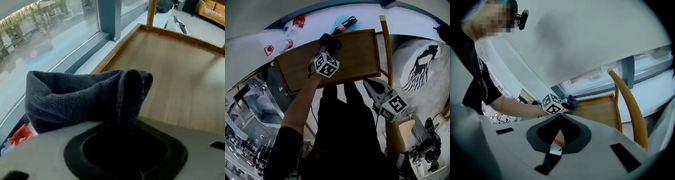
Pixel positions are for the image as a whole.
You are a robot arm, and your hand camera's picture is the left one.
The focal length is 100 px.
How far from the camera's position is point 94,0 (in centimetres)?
41.4

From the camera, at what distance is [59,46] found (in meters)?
0.45

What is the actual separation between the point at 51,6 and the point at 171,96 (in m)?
0.53

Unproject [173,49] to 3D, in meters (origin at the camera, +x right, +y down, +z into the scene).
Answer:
(0.134, -0.085, 0.179)

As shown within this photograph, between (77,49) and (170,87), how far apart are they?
1.725ft

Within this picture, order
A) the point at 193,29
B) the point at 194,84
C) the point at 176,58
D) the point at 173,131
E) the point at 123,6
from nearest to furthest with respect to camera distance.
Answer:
the point at 173,131 < the point at 194,84 < the point at 176,58 < the point at 123,6 < the point at 193,29

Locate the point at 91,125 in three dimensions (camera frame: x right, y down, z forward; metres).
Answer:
(-0.019, 0.032, 0.088)

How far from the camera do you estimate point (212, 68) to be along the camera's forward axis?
0.465ft

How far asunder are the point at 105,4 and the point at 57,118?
58.7cm

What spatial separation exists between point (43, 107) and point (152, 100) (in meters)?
0.13

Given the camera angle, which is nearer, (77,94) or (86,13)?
(77,94)

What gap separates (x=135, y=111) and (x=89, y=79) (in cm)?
6.3

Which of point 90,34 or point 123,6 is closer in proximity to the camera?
point 90,34

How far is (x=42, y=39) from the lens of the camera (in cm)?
36.2

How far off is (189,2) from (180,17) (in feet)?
2.72

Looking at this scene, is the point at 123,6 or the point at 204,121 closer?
the point at 204,121

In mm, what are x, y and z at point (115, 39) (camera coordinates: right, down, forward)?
(15, -333, 586)

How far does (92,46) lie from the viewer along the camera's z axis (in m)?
0.52

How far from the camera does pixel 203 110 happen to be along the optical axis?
0.11m

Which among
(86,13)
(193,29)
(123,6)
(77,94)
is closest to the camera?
(77,94)

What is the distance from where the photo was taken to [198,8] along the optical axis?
5.165 feet

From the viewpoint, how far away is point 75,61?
18.54 inches

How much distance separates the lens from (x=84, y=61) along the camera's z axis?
20.32 inches
